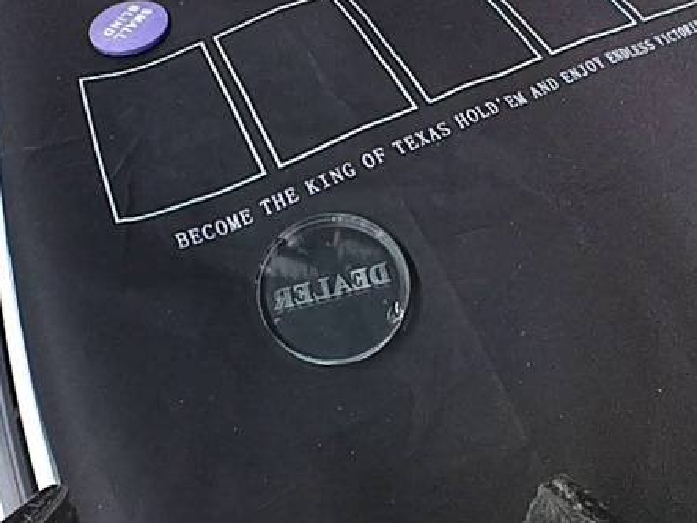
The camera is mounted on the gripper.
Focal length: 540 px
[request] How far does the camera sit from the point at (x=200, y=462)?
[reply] 7.3 inches
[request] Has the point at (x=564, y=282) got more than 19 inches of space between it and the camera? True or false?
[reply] False
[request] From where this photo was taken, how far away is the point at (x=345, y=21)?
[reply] 10.5 inches
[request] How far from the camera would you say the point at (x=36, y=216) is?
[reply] 8.2 inches
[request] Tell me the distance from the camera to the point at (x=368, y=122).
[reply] 9.5 inches
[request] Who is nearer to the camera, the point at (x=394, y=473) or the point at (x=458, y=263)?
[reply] The point at (x=394, y=473)
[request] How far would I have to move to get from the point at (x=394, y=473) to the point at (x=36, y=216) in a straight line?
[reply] 7.2 inches
